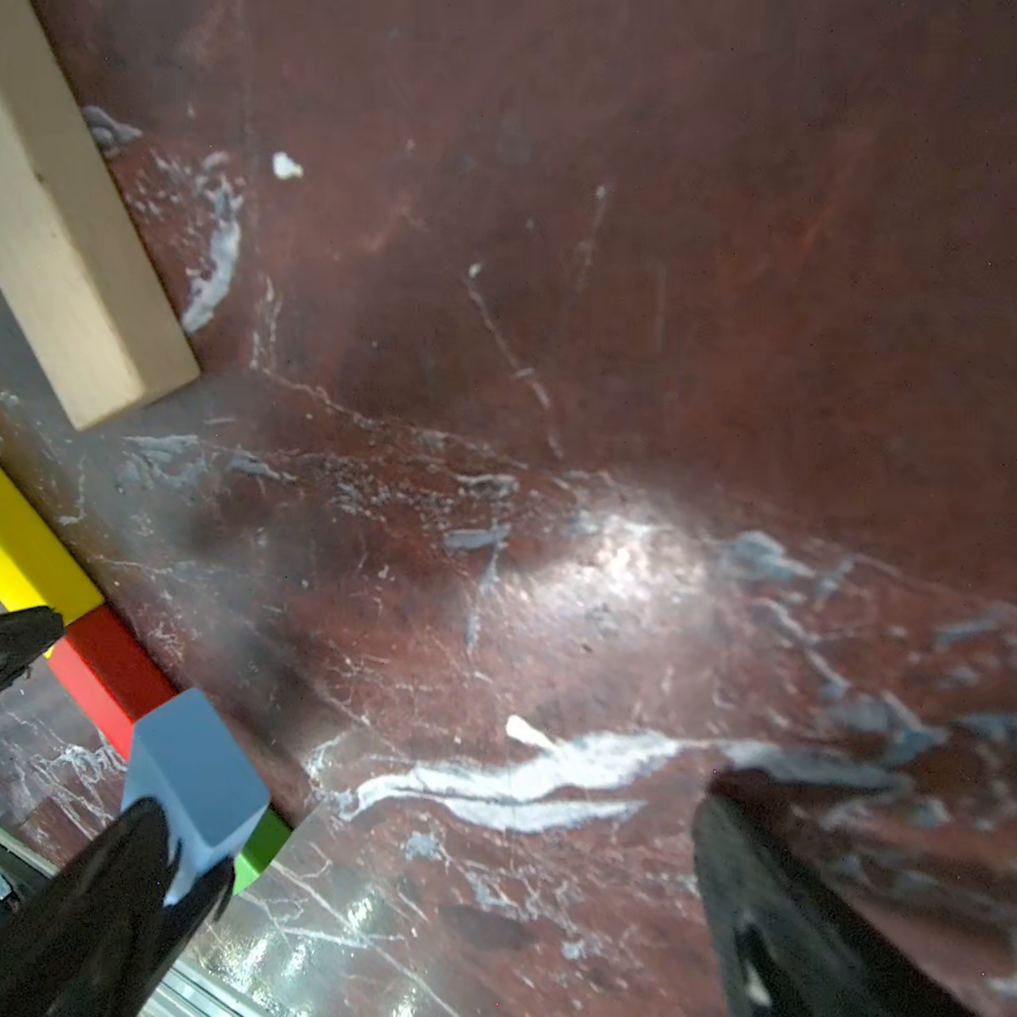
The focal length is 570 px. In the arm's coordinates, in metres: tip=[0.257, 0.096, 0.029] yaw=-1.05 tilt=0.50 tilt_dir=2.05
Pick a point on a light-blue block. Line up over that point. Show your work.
Light-blue block: pixel (190, 768)
Where the gripper would land: (490, 722)
Offset right in the image ≈ -0.050 m
Offset up in the image ≈ -0.007 m
Image right, in the arm's axes = (cos(yaw), sin(yaw)) = (cos(-1.05), sin(-1.05)) = (0.498, -0.867)
Image up, in the arm's axes = (-sin(yaw), cos(yaw)) = (0.867, 0.498)
Move = offset right × image right + offset up × image up = -0.050 × (0.498, -0.867) + (-0.007) × (0.867, 0.498) = (-0.031, 0.040) m
New position = tip + move = (0.257, 0.096) + (-0.031, 0.040) = (0.226, 0.136) m
Distance to move = √((-0.031)² + 0.040²) = 0.051 m
Lined up before the move (within 0.02 m)? 0.051 ≥ 0.02, so no
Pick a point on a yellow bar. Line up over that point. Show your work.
Yellow bar: pixel (31, 574)
Where the gripper would land: (490, 722)
Offset right in the image ≈ -0.144 m
Offset up in the image ≈ -0.005 m (as if seen from straight overhead; perspective puts the point's pixel above the landing spot)
Image right, in the arm's axes = (cos(yaw), sin(yaw)) = (cos(-1.05), sin(-1.05)) = (0.498, -0.867)
Image up, in the arm's axes = (-sin(yaw), cos(yaw)) = (0.867, 0.498)
Move = offset right × image right + offset up × image up = -0.144 × (0.498, -0.867) + (-0.005) × (0.867, 0.498) = (-0.076, 0.122) m
New position = tip + move = (0.257, 0.096) + (-0.076, 0.122) = (0.181, 0.218) m
Distance to move = √((-0.076)² + 0.122²) = 0.144 m
Lined up before the move (within 0.02 m)? 0.144 ≥ 0.02, so no
